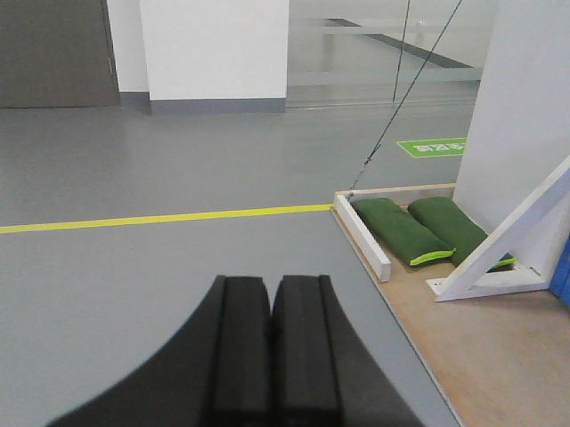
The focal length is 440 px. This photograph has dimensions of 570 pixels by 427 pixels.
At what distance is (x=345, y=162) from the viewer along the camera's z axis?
2.393m

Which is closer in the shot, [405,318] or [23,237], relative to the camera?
[405,318]

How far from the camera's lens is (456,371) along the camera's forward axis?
45.71 inches

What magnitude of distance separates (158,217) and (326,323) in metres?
1.829

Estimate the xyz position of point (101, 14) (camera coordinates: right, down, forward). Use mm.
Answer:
(-1145, -1204, 2956)

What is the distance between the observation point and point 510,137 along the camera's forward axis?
155.5 cm

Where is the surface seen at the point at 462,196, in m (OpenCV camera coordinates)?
(0.801, 0.007, 1.863)

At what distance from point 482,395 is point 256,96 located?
244.7 cm

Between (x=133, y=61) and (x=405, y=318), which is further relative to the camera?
(x=133, y=61)

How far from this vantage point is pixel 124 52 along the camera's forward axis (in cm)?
308.4

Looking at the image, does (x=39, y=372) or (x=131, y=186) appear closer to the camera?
(x=39, y=372)

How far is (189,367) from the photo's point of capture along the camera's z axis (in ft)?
0.313

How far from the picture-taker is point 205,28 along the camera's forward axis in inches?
113.11

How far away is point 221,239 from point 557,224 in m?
1.147

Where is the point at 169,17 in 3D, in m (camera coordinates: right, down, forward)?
(-0.657, -1.131, 2.816)

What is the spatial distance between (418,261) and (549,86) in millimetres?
685

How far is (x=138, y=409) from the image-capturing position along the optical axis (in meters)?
0.081

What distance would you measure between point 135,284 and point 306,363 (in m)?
1.485

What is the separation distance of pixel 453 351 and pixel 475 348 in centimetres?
6.5

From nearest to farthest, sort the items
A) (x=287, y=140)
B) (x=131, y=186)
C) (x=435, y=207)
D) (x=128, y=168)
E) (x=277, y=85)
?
1. (x=435, y=207)
2. (x=131, y=186)
3. (x=128, y=168)
4. (x=287, y=140)
5. (x=277, y=85)

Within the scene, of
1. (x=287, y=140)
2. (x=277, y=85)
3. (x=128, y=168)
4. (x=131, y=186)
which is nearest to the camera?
(x=131, y=186)

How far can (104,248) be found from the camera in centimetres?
166.5

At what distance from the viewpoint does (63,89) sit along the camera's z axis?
10.339 ft
